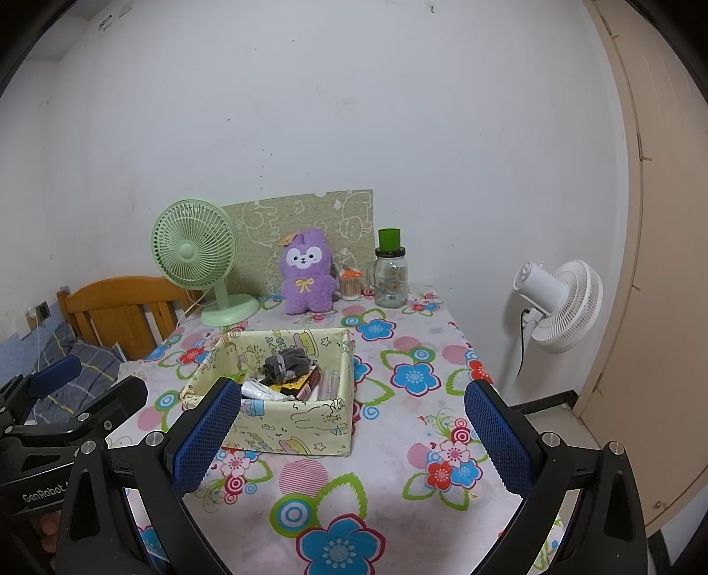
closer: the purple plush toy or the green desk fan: The green desk fan.
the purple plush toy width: 13 cm.
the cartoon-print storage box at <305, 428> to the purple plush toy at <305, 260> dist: 47 cm.
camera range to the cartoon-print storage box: 27 cm.
